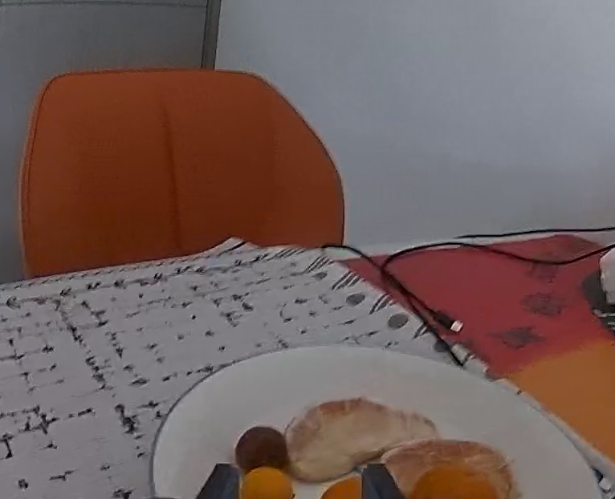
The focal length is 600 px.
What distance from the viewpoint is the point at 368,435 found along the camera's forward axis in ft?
0.95

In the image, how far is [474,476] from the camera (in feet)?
0.78

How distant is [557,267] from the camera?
26.24 inches

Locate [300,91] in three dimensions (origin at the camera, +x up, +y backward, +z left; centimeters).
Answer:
(38.0, -139.6, 1.6)

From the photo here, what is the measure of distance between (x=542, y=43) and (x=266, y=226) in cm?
52.1

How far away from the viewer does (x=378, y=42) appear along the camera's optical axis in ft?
3.81

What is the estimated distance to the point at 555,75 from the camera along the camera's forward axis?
2.787ft

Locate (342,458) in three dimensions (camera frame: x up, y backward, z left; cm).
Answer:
(-10.1, -27.7, -1.7)

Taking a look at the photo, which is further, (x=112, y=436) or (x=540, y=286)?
(x=540, y=286)

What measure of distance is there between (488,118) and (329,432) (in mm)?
810

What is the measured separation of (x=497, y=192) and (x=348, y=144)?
1.314ft

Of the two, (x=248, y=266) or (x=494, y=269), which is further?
(x=494, y=269)

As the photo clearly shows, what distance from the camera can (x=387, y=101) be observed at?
3.828 ft

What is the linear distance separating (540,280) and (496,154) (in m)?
0.41

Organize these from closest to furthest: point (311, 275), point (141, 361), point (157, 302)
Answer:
point (141, 361)
point (157, 302)
point (311, 275)

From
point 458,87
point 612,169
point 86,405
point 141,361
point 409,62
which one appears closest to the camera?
point 86,405

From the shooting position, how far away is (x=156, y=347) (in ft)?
1.23

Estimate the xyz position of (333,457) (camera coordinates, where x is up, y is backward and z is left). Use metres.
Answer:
(-0.100, -0.276, -0.013)

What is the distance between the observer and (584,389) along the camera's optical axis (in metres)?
0.41

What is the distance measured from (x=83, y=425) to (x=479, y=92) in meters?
0.88

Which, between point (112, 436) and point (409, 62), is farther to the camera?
point (409, 62)

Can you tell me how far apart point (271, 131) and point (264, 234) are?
15.0 centimetres

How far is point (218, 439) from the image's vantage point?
26.6 cm
